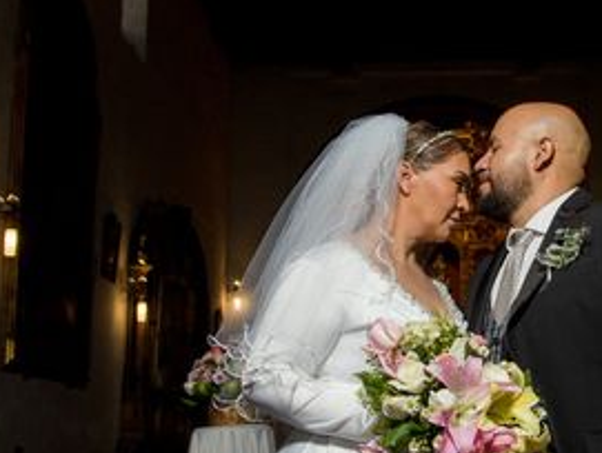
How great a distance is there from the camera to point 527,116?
2.92 meters

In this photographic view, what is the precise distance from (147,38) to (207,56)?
3.96 meters

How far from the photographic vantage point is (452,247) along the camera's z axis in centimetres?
1680

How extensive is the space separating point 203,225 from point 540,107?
1405 cm

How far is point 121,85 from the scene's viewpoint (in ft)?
40.4

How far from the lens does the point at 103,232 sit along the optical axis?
11.5 meters

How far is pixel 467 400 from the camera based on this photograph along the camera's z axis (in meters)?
2.28

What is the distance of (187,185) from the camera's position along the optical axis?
15.7 m

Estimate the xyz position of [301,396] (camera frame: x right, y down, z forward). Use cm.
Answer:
(0, 40, 273)

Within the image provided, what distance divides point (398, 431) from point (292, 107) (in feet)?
55.3

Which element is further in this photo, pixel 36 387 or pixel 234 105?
pixel 234 105

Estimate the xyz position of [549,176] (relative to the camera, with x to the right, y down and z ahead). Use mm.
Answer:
(635, -128, 2898)

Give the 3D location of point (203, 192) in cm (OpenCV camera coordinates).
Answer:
(-139, -50, 1675)

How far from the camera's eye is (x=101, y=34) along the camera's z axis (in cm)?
1155

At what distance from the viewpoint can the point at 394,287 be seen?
9.57ft

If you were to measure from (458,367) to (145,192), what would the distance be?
37.1ft

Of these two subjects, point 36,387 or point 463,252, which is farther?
point 463,252

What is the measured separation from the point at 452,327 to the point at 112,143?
32.2 feet

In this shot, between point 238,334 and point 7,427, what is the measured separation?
6096 millimetres

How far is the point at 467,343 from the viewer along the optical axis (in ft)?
7.91
